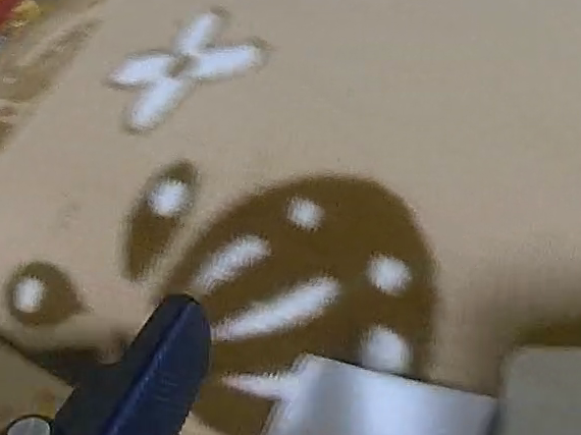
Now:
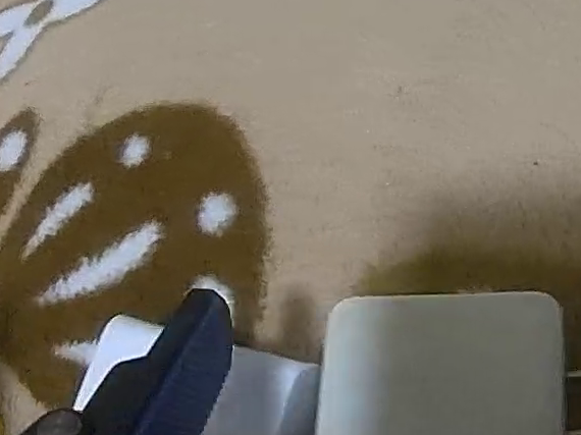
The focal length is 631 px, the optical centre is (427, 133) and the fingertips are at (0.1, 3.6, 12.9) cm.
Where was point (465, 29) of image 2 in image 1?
out of view
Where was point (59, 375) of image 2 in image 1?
[235, 403]
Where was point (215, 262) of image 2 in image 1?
[390, 315]
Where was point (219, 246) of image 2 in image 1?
[393, 302]
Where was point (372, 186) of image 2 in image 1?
[521, 260]
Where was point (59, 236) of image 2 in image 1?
[229, 281]
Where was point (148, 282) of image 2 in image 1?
[326, 329]
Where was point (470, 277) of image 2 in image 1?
out of view
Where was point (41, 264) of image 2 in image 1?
[209, 304]
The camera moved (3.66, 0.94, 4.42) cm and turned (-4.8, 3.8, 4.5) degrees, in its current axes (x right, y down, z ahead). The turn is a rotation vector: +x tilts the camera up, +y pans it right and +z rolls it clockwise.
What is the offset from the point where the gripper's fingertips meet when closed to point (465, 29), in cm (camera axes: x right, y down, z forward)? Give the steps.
Match in image 1: out of view, so can't triangulate
Estimated depth ≈ 19.7 cm
Right of the camera = (x - centre x) · depth / focal length = (465 - 427) · 19.7 / 631 = 1.2 cm
Down from the camera = (y - centre y) · depth / focal length = (29 - 133) · 19.7 / 631 = -3.2 cm
From the fingertips = (right, down, depth) - fingertips = (1.2, -3.2, 19.7) - (0.1, 3.6, 12.9) = (1.1, -6.8, 6.8) cm
Between the fingers? no
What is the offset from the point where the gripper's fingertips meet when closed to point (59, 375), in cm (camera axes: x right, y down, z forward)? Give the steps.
Match in image 1: (235, 403)
Lens distortion: too large to triangulate
Estimated depth ≈ 16.0 cm
Right of the camera ≈ -11.3 cm
Down from the camera ≈ 7.5 cm
From the fingertips = (right, down, depth) - fingertips = (-11.3, 7.5, 16.0) - (0.1, 3.6, 12.9) = (-11.4, 3.9, 3.1) cm
Between the fingers? no
